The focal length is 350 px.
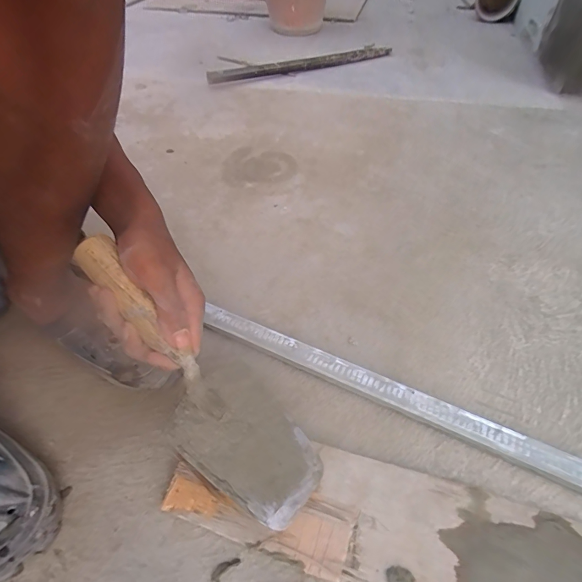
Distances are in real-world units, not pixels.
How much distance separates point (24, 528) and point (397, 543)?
319 mm

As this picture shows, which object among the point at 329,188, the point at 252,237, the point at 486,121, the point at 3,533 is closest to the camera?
the point at 3,533

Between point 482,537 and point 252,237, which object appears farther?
point 252,237

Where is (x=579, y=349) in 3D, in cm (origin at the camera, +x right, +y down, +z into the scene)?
(34.8, 7.0, 42.7)

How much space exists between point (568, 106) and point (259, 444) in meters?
0.934

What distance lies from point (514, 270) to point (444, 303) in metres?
0.127

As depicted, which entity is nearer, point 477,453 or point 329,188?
point 477,453

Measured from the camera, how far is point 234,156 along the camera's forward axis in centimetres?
67.3

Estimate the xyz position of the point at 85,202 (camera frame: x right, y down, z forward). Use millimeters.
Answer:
(-172, -74, 296)

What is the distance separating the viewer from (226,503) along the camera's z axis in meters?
0.330

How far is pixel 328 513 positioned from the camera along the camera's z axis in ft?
1.061

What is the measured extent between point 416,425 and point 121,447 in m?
0.314

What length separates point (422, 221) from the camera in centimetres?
56.3

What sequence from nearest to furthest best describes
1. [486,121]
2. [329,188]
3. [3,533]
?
[3,533], [329,188], [486,121]

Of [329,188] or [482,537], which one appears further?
[329,188]

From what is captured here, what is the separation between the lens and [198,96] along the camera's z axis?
0.811 m

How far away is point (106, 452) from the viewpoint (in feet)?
1.218

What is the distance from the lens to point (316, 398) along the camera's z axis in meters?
0.400

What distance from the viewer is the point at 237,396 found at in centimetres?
32.6

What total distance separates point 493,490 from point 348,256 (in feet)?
1.061

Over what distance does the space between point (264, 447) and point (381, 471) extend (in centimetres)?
12.1

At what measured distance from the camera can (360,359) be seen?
425 millimetres

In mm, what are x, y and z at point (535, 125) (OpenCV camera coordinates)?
(501, -339, 723)
